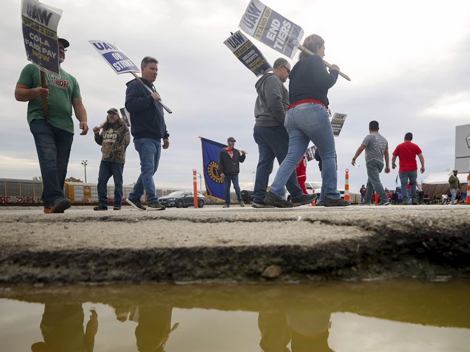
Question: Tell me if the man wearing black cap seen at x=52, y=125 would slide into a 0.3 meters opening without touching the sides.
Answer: nope

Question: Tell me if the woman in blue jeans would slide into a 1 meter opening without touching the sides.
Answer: yep

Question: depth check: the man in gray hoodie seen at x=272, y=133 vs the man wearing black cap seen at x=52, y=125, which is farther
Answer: man in gray hoodie

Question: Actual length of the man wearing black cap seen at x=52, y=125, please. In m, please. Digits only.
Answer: 1.60

